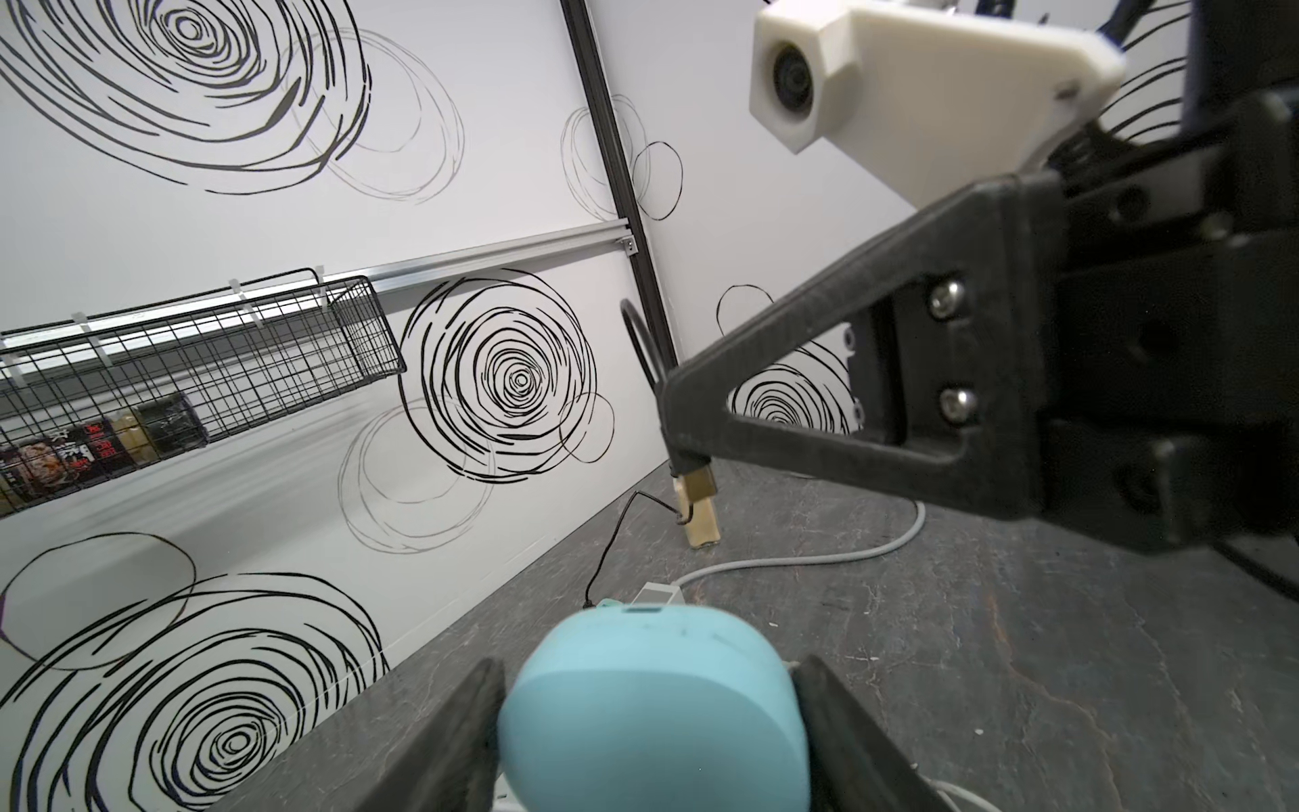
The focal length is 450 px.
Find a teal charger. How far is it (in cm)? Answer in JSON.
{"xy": [647, 717], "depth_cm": 7.3}
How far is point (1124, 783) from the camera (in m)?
0.246
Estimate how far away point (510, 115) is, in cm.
71.5
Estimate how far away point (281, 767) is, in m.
0.452
